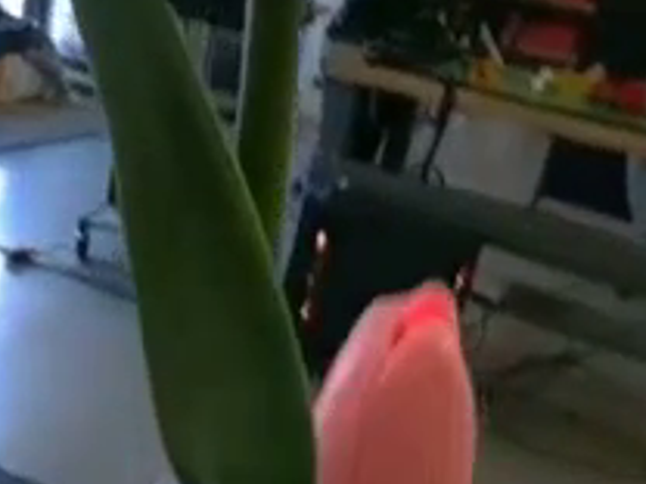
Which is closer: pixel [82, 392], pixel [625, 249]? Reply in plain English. Pixel [82, 392] is nearer.
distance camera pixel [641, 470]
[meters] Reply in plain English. Maybe 2.99 m.
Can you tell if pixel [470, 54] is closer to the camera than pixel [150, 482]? no
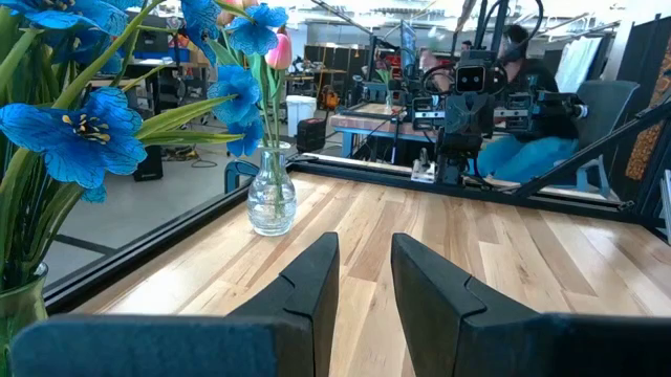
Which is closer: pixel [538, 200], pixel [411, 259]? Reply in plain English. Pixel [411, 259] is nearer.
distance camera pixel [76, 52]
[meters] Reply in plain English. Maybe 0.15 m.
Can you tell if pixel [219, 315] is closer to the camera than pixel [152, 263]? yes
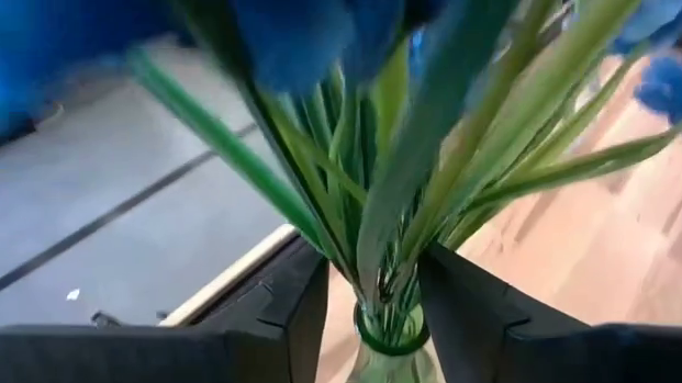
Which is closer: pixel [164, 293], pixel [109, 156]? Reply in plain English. Pixel [164, 293] is nearer.
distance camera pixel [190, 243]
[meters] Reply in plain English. Maybe 1.51 m.
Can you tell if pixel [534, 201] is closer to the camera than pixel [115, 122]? yes
